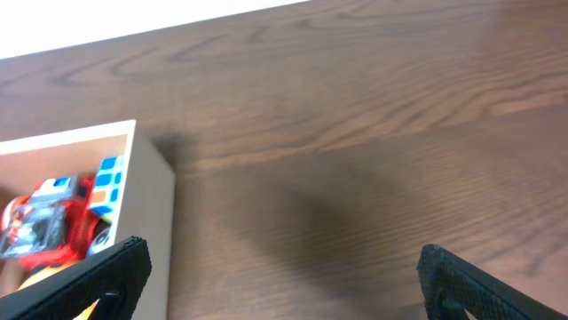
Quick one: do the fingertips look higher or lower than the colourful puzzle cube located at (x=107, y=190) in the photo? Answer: In the photo, the fingertips appear lower than the colourful puzzle cube located at (x=107, y=190).
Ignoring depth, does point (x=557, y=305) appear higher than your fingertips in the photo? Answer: No.
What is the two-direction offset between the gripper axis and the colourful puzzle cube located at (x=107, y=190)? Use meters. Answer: Go 0.168m left and 0.071m down.
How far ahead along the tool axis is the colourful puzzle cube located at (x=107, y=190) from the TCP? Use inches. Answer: The colourful puzzle cube located at (x=107, y=190): 6.5in.
